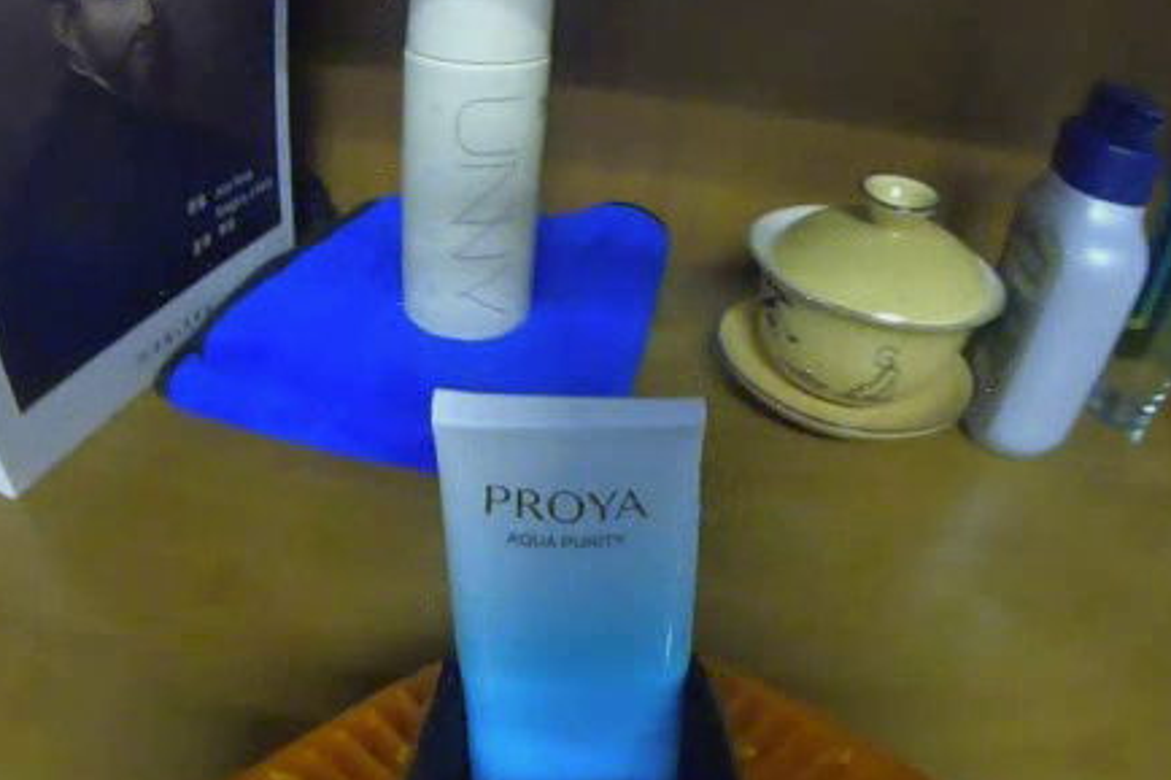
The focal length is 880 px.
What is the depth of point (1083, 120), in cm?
22.5
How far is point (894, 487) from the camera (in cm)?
24.7
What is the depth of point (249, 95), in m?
0.275
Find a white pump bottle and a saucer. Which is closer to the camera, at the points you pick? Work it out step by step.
White pump bottle: pixel (470, 6), depth ≈ 22.2 cm
Saucer: pixel (926, 411), depth ≈ 25.6 cm
Comparison: 22.2 < 25.6
Answer: white pump bottle
